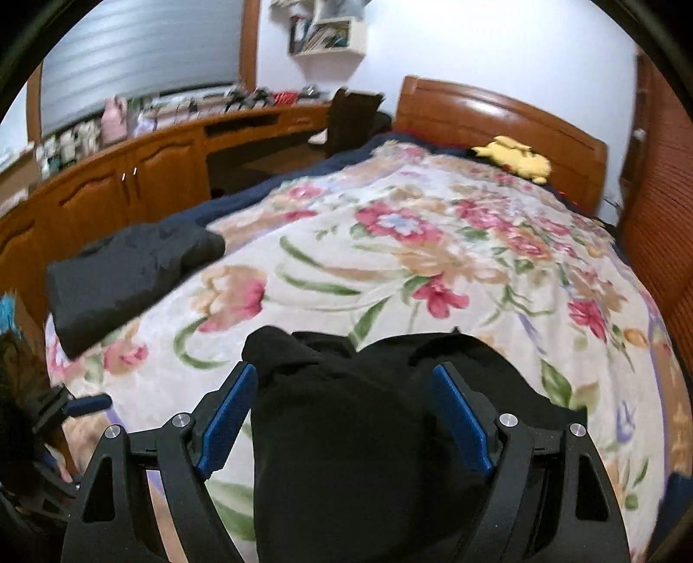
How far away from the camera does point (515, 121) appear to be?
1.16 metres

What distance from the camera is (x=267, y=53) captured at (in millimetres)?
1437

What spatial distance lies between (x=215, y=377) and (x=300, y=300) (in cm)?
18.2

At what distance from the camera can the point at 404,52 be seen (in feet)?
4.23

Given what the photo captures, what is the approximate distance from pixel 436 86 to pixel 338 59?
0.76 m

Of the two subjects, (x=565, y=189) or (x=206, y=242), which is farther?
(x=565, y=189)

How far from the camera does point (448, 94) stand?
1.30 meters

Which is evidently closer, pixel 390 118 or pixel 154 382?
pixel 154 382

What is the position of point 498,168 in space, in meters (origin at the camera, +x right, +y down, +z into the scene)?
(0.829, -0.601, 1.189)

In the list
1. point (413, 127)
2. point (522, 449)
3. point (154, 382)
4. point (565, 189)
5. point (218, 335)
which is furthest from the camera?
point (413, 127)

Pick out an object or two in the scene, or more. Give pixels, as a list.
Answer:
- wooden desk (130,173)

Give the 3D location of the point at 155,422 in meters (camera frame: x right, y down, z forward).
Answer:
(-0.209, 0.157, 0.217)

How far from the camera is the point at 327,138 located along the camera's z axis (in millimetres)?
1167

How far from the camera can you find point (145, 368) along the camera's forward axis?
270mm

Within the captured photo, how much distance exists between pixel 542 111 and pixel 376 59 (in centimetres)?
114.3

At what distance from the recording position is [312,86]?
1.67m

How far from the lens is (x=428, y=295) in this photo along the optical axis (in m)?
0.46

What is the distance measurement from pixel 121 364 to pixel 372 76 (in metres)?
2.00
